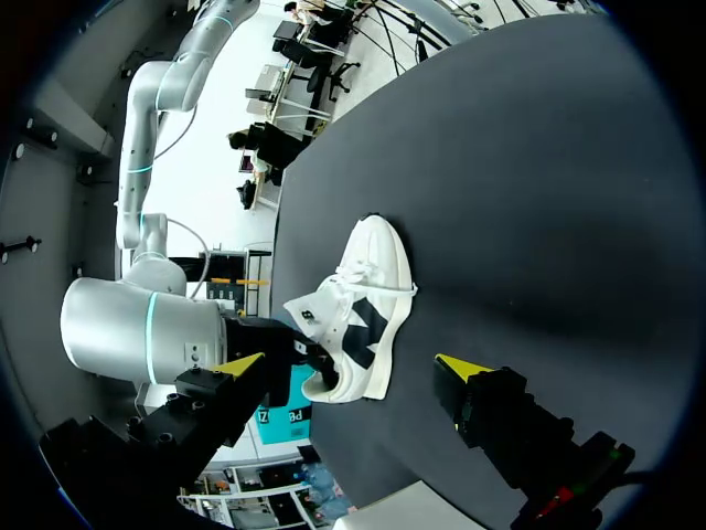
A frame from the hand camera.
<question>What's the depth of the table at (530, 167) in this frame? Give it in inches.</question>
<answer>6.4 inches.</answer>
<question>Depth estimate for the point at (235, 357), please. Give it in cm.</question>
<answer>21.0 centimeters.</answer>
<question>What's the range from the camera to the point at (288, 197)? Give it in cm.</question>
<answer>92.4 centimeters.</answer>
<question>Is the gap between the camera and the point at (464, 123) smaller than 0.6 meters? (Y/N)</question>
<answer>Y.</answer>
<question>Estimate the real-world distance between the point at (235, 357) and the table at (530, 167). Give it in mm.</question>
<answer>358 millimeters.</answer>
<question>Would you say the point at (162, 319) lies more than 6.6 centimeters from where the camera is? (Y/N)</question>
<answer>Y.</answer>
